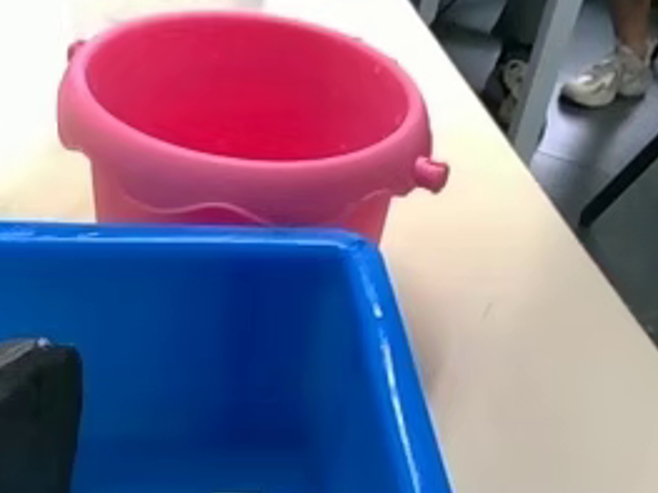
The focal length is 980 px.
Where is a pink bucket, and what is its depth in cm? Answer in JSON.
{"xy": [223, 116], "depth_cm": 34.3}
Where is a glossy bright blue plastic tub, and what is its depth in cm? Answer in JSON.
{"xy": [246, 361], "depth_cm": 25.3}
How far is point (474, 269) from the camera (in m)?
0.40
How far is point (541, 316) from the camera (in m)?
0.38
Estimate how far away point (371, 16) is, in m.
0.60
